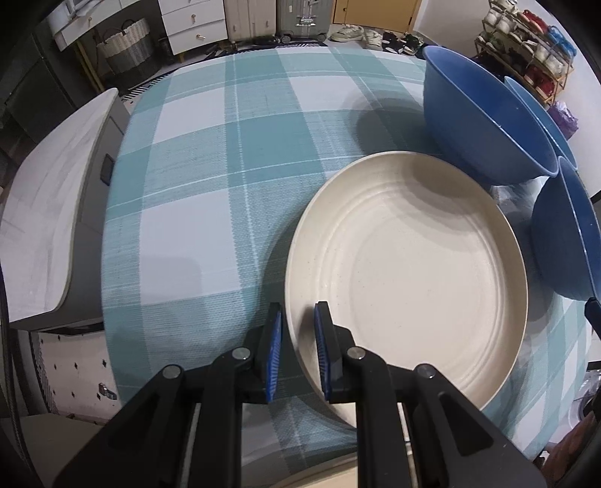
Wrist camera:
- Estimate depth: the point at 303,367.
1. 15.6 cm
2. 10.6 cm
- 2
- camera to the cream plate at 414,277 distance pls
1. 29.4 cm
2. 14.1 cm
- 2
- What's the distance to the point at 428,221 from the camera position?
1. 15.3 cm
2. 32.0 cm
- 1
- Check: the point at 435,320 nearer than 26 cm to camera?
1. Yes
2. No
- 1
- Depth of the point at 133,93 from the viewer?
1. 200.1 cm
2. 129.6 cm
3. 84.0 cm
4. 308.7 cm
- 3
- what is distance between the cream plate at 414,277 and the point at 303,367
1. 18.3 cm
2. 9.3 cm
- 2
